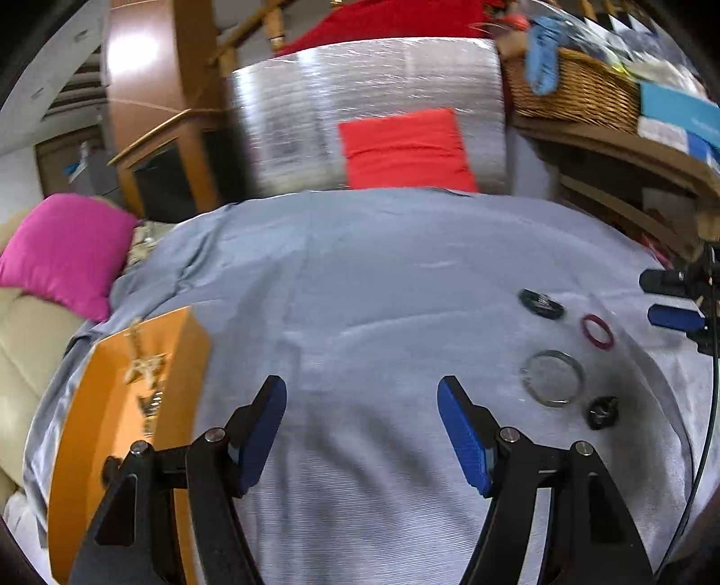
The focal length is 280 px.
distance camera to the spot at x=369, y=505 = 16 centimetres.
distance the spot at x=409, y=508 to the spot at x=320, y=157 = 105 centimetres.
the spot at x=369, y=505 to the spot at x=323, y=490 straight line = 4 centimetres.
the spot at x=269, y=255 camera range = 54 centimetres.
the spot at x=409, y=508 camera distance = 15 centimetres.
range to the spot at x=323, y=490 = 17 centimetres.
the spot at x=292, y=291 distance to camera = 41 centimetres.
